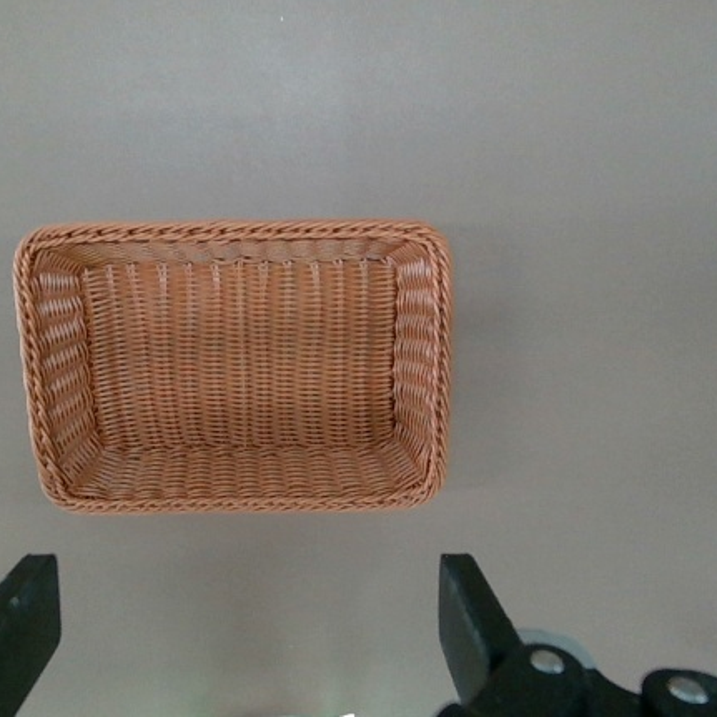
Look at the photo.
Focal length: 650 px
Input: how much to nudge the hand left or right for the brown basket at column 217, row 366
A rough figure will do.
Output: 6 centimetres left
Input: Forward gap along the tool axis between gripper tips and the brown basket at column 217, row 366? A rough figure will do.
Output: ~42 centimetres
